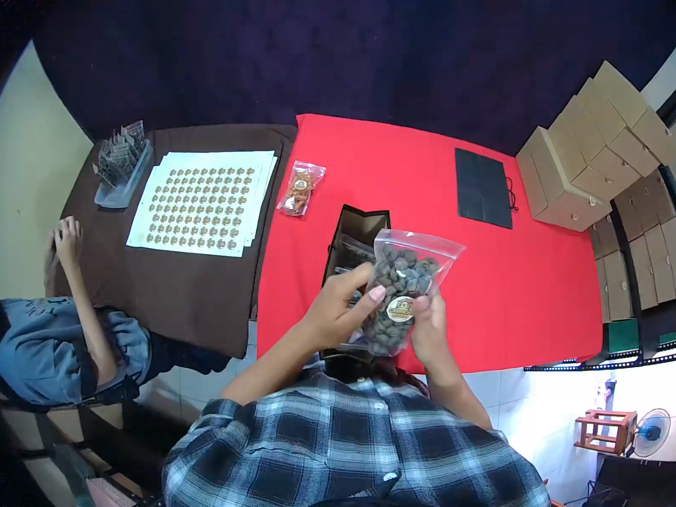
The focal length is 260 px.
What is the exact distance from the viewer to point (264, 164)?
2.712 ft

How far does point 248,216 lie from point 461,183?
2.290 feet

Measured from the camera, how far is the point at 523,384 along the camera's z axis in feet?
4.271

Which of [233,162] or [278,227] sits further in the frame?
[233,162]

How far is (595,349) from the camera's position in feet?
3.552

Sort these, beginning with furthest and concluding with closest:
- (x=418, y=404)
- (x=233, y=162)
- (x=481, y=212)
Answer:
(x=233, y=162), (x=481, y=212), (x=418, y=404)

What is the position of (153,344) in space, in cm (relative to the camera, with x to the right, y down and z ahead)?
(-57.8, 27.3, 61.2)

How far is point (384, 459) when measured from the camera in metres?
0.192

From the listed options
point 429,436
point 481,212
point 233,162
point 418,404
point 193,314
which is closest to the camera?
point 429,436

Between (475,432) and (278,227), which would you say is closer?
(475,432)

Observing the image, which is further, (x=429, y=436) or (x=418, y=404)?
(x=418, y=404)

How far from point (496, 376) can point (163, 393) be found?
2.177m

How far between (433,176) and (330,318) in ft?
2.182

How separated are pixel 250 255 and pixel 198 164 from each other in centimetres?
44.2

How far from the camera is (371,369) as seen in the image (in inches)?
17.43

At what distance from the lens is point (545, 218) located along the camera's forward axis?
0.712 m

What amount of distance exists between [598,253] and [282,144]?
1.421m

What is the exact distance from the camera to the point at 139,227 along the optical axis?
739mm

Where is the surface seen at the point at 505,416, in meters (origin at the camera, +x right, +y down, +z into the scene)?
(1.102, 1.114, 1.216)

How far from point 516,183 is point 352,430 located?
98.1 centimetres

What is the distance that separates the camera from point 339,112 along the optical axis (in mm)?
800

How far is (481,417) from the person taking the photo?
1.061ft

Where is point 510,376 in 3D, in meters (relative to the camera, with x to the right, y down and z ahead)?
(1.126, 0.828, 1.295)
